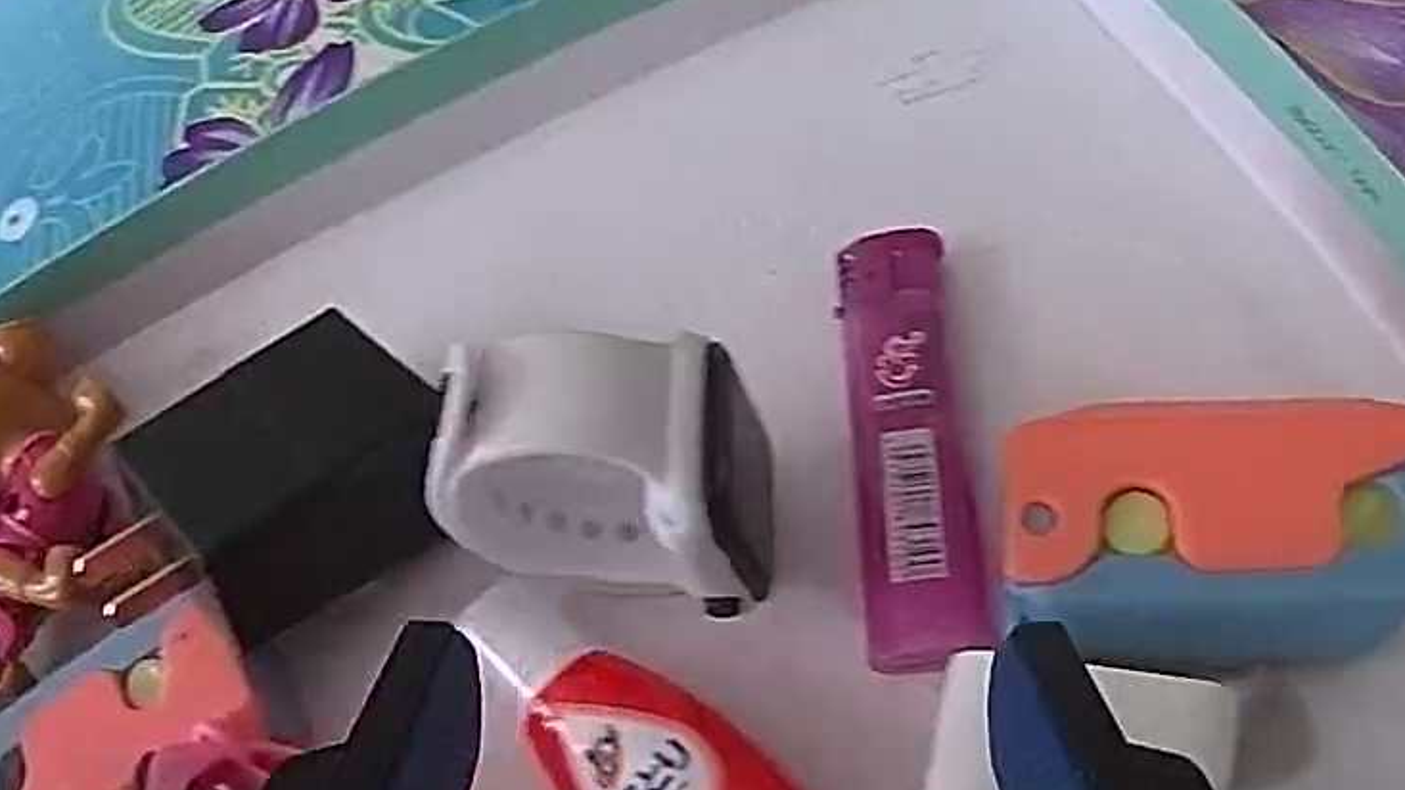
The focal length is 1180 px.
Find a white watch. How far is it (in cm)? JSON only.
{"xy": [608, 470], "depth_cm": 15.5}
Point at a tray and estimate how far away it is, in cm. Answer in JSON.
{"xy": [1185, 229], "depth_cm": 21.5}
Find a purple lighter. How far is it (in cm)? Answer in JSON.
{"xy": [905, 451], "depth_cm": 19.0}
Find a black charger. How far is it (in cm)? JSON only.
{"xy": [282, 470], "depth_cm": 18.0}
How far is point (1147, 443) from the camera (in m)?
0.17
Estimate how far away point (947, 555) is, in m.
0.18
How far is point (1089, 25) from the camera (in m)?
0.25
